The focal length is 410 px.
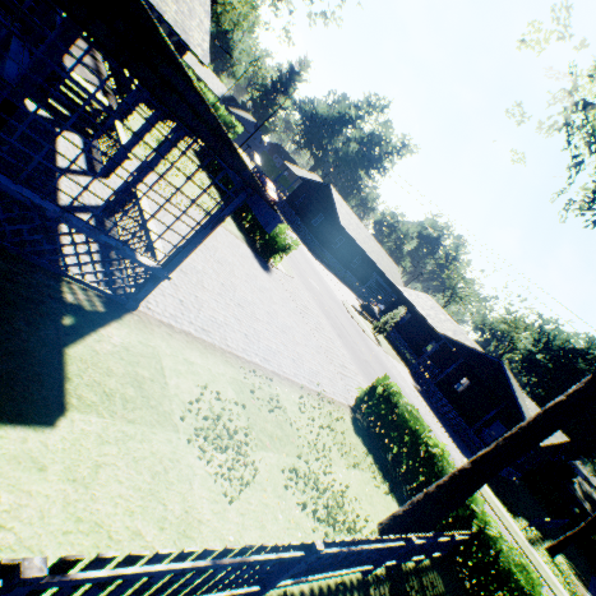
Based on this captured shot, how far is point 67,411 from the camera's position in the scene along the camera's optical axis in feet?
18.0

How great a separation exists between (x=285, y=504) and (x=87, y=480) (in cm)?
394

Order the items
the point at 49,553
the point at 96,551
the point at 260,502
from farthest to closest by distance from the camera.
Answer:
the point at 260,502
the point at 96,551
the point at 49,553

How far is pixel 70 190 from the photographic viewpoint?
1012cm

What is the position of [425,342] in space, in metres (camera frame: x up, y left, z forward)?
(-4.83, -13.75, 43.08)

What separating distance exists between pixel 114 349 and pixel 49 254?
1.95m

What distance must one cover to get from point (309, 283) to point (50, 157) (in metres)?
19.4

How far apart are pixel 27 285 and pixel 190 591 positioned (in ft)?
16.5

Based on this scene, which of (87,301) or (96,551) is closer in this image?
(96,551)

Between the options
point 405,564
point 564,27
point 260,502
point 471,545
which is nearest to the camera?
point 260,502

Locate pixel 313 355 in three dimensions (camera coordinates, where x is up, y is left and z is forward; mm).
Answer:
(-2329, -659, 16426)

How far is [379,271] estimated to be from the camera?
56511 mm

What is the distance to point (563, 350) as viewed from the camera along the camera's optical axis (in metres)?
48.9

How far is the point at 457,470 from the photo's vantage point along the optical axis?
31.2 feet

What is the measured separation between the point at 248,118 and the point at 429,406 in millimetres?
66565

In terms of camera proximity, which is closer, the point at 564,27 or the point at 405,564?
the point at 405,564

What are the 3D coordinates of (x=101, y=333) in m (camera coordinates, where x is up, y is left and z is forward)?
(-0.62, 3.34, 7.16)

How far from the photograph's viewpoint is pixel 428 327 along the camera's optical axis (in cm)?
4362

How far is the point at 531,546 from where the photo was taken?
23253mm

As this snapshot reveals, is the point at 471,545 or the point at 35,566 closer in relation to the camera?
the point at 35,566

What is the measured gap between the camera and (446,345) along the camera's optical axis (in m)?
41.7

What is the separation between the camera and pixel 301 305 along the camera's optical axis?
21.3 metres

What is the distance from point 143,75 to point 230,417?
6.04 metres
